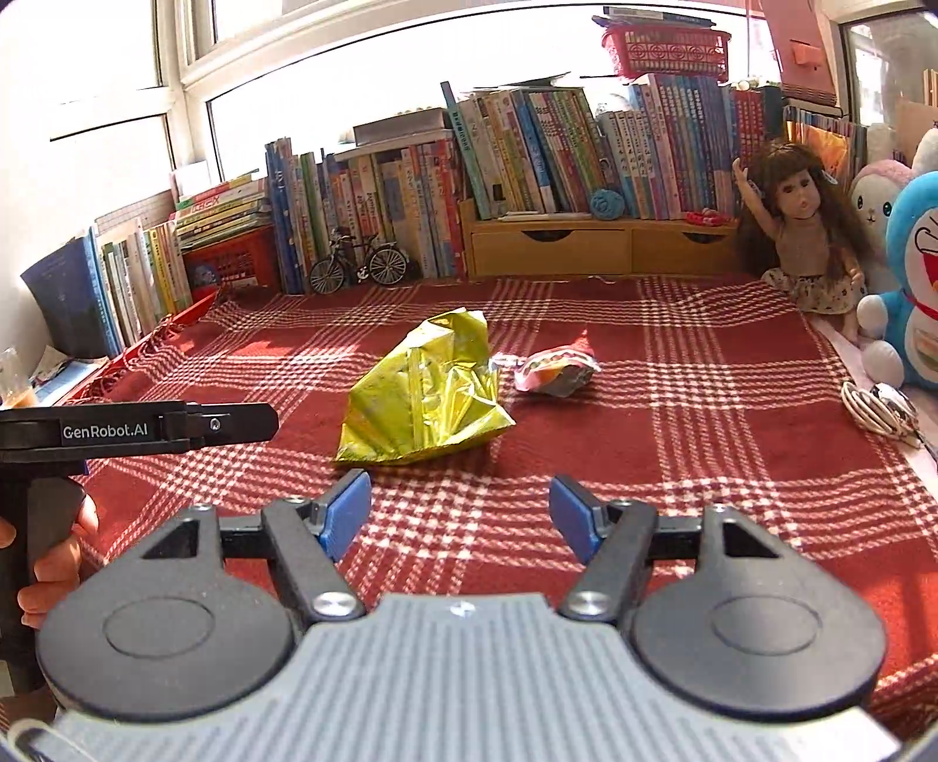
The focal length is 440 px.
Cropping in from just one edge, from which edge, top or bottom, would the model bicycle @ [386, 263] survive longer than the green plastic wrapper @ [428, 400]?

bottom

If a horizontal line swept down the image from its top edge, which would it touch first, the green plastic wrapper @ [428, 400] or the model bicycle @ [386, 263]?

the model bicycle

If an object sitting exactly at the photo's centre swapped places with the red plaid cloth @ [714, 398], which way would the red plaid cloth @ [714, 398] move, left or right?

left

